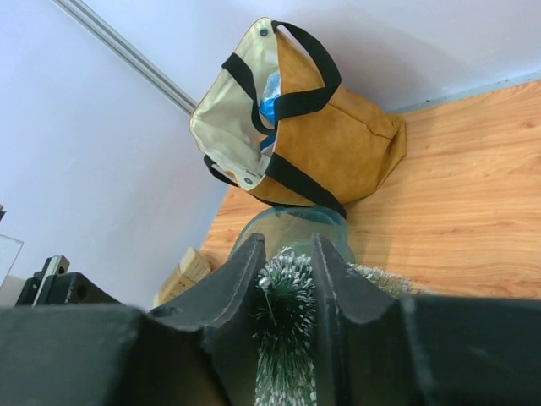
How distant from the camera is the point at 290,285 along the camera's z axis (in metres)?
0.127

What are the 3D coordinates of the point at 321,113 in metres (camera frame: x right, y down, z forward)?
(0.077, -0.134, 0.542)

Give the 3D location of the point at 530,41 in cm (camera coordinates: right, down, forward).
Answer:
(38.6, -24.0, 51.6)

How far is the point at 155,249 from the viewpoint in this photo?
914 mm

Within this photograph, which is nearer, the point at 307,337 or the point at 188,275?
the point at 307,337

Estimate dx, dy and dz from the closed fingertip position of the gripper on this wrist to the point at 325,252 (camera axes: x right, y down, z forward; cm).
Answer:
(1.8, -0.1, -3.1)

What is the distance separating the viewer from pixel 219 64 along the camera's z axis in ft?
2.714

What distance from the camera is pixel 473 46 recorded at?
0.557m

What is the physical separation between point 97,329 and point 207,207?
99.5 centimetres

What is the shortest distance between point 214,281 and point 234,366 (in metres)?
0.023

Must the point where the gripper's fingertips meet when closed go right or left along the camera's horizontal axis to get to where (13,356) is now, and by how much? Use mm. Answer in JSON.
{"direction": "left", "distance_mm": 23}

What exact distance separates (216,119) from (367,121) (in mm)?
264

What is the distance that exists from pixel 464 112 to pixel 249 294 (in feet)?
2.015

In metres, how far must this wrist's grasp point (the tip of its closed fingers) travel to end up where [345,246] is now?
0.380

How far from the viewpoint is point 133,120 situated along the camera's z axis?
2.949 ft

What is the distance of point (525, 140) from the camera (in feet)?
1.615

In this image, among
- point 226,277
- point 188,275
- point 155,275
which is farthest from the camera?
point 155,275

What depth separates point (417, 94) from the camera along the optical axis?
0.681m

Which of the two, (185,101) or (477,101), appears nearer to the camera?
(477,101)

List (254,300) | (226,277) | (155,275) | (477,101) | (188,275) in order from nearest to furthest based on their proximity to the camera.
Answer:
(226,277)
(254,300)
(477,101)
(188,275)
(155,275)

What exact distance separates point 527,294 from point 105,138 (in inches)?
33.59

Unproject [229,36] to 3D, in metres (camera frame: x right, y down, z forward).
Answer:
(-0.083, -0.339, 0.740)

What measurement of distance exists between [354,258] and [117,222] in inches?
22.24

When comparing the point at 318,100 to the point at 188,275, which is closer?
the point at 318,100

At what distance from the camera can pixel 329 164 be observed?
1.867ft

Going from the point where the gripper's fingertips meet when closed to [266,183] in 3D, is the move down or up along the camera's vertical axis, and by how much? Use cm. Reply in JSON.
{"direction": "up", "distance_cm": 4.4}

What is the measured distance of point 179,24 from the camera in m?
0.766
